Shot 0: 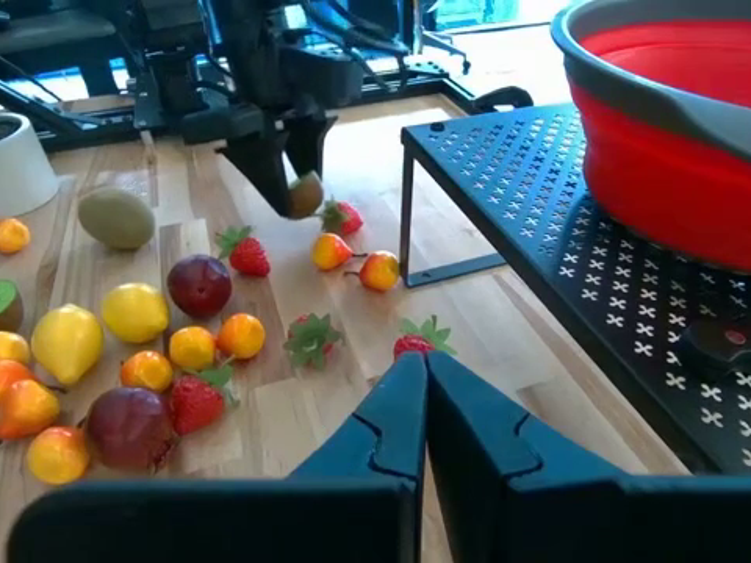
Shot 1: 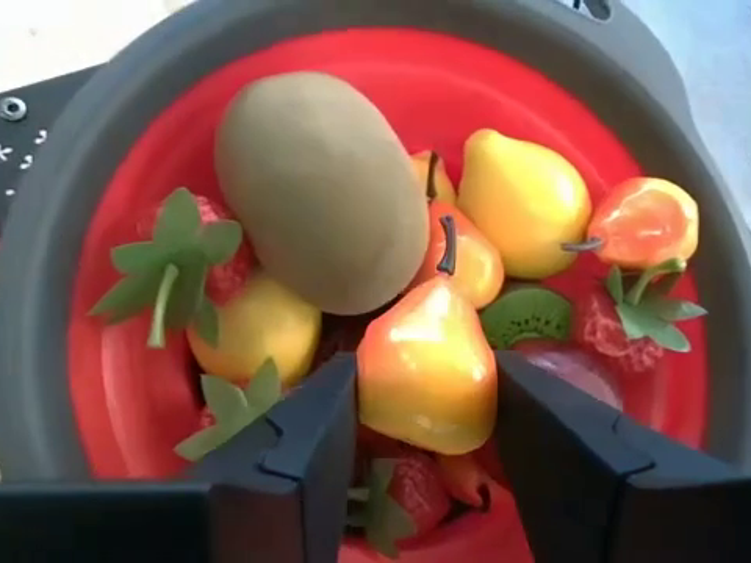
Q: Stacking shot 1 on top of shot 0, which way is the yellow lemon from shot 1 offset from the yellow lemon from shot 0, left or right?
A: right
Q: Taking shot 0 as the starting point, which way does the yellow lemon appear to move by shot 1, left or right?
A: right
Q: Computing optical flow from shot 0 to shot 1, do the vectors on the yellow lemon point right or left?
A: right
